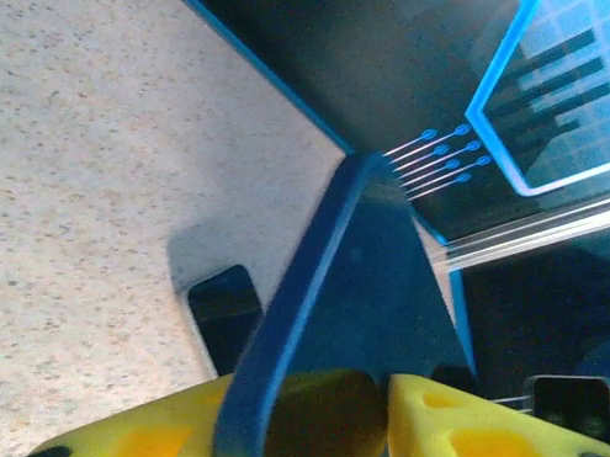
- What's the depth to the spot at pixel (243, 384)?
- It's about 62 mm away.
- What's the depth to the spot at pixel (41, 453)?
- It's about 64 mm away.
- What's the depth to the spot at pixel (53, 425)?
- It's about 244 mm away.
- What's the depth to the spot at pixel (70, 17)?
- It's about 334 mm away.
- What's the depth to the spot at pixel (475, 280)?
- It's about 830 mm away.
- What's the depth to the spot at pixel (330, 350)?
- It's about 75 mm away.
